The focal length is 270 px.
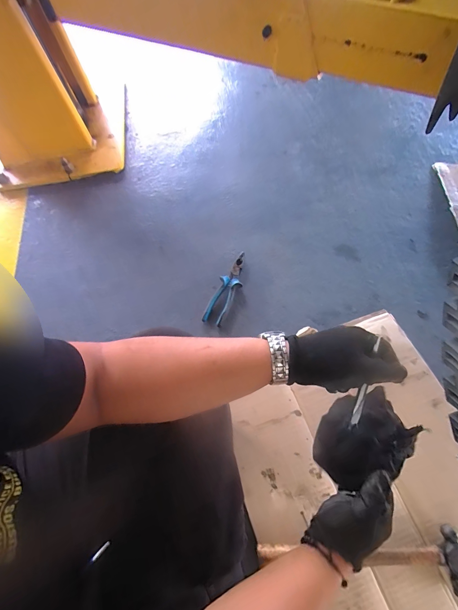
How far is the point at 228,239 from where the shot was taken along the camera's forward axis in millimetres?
736

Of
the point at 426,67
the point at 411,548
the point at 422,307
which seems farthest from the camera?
the point at 422,307

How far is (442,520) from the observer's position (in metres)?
0.451

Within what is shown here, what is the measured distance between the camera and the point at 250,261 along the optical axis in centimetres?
70.6

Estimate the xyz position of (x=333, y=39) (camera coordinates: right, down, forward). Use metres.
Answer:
(0.148, -0.374, 0.399)

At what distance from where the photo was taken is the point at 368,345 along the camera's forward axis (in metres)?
0.315

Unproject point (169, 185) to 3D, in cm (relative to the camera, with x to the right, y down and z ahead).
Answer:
(-17.9, -36.0, 83.8)

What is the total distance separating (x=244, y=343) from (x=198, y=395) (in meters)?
0.081

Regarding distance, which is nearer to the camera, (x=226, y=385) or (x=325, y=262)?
(x=226, y=385)

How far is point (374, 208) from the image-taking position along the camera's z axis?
2.465 ft

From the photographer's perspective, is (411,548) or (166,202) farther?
(166,202)

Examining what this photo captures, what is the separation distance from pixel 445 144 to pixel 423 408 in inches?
30.95

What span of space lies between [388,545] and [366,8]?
2.597ft

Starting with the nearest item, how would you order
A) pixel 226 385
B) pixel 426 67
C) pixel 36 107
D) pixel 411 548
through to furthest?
pixel 226 385
pixel 426 67
pixel 411 548
pixel 36 107

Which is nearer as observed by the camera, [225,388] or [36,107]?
[225,388]

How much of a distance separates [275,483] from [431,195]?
0.812 m

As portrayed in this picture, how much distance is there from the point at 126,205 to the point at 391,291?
2.461 ft

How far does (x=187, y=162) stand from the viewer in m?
0.867

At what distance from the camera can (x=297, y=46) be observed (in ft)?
1.360

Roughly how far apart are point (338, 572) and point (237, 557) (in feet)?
0.439

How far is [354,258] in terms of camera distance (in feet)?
2.307

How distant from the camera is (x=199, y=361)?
12.17 inches

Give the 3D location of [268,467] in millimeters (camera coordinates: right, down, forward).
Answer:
(76, 315, 519)
